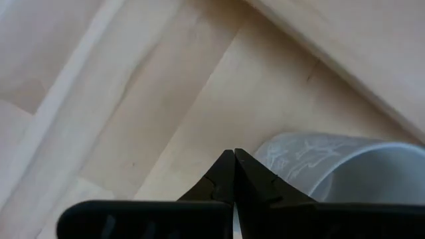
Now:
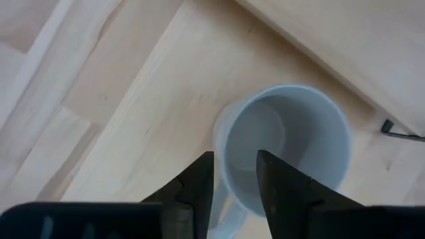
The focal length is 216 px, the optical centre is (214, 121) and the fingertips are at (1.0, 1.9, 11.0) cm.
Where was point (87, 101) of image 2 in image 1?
[111, 170]
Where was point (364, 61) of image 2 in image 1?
out of view
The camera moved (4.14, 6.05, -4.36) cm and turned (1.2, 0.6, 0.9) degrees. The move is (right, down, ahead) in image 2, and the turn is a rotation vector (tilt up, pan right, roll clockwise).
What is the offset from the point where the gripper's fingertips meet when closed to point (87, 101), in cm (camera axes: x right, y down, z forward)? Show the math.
Same point in image 1: (111, 170)
Lens distortion: small
With the camera's turn undone = (111, 170) rotated by (-1.2, -0.6, -0.9) degrees = (109, 177)
Disparity in y = 177 - 101 = 76 px
Pixels from centre = 177 - 121 = 56 px
Depth = (focal length * move down - pixels from centre * move ahead) / disparity = (216 * 6.05 - 56 * (-4.36)) / 76 = (1306.8 - (-244.16)) / 76 = 1550.96 / 76 = 20.4 cm
Right of the camera = (x - centre x) * depth / focal length = (87 - 214) * 20.4 / 216 = -12.0 cm
Down from the camera = (y - centre y) * depth / focal length = (101 - 121) * 20.4 / 216 = -1.9 cm
Offset = (right, down, depth) - fingertips = (-12.0, -1.9, 20.4) - (1.0, 1.9, 11.0) = (-13.0, -3.8, 9.4) cm
Between the fingers? no
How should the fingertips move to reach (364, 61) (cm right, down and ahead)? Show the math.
Same point in image 1: out of view, so can't triangulate
Depth: about 21.5 cm
Right of the camera: about 15.2 cm
Down from the camera: about -6.1 cm
Offset = (right, down, depth) - fingertips = (15.2, -6.1, 21.5) - (1.0, 1.9, 11.0) = (14.2, -8.0, 10.5) cm
Between the fingers? no
